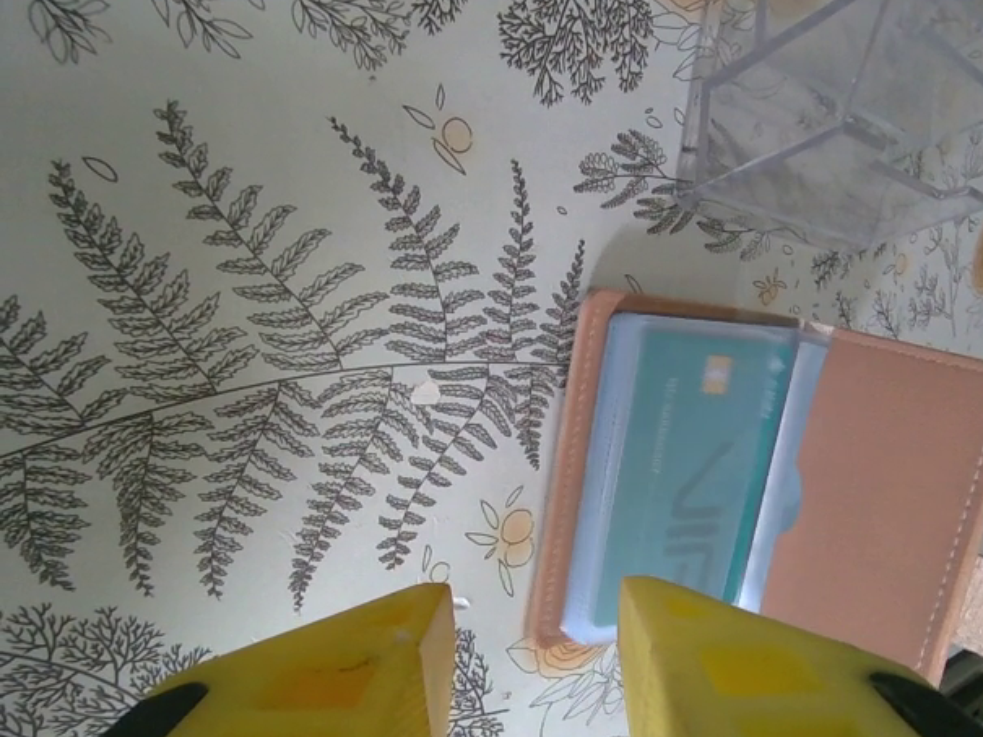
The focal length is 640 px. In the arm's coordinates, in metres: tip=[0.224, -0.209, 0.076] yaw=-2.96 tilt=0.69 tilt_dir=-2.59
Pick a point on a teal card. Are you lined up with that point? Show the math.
Teal card: pixel (691, 460)
Spot straight below the gripper: (364, 485)
Gap right in the picture: about 0.089 m
Gap up in the picture: about -0.008 m, after correcting for the viewing angle (in raw pixels, the point is above the landing spot)
Picture right, in the arm's axes = (cos(yaw), sin(yaw)) = (cos(-2.96), sin(-2.96)) = (-0.984, -0.181)
Picture up, in the arm's axes = (-sin(yaw), cos(yaw)) = (0.181, -0.984)
Move = gap right * picture right + gap up * picture up = 0.089 * (-0.984, -0.181) + (-0.008) * (0.181, -0.984) = (-0.089, -0.008) m
Goal = tip + move = (0.224, -0.209) + (-0.089, -0.008) = (0.135, -0.217) m
Distance to move = sqrt((-0.089)^2 + (-0.008)^2) = 0.089 m
Lined up (within 0.02 m)? 0.089 >= 0.02, so no
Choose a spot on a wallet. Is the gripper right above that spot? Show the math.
Wallet: pixel (886, 494)
Spot straight below the gripper: (364, 485)
Gap right in the picture: about 0.123 m
Gap up in the picture: about -0.016 m
Picture right, in the arm's axes = (cos(yaw), sin(yaw)) = (cos(-2.96), sin(-2.96)) = (-0.984, -0.181)
Picture up, in the arm's axes = (-sin(yaw), cos(yaw)) = (0.181, -0.984)
Move = gap right * picture right + gap up * picture up = 0.123 * (-0.984, -0.181) + (-0.016) * (0.181, -0.984) = (-0.124, -0.007) m
Goal = tip + move = (0.224, -0.209) + (-0.124, -0.007) = (0.100, -0.216) m
Distance to move = sqrt((-0.124)^2 + (-0.007)^2) = 0.124 m
Lined up (within 0.02 m)? 0.124 >= 0.02, so no
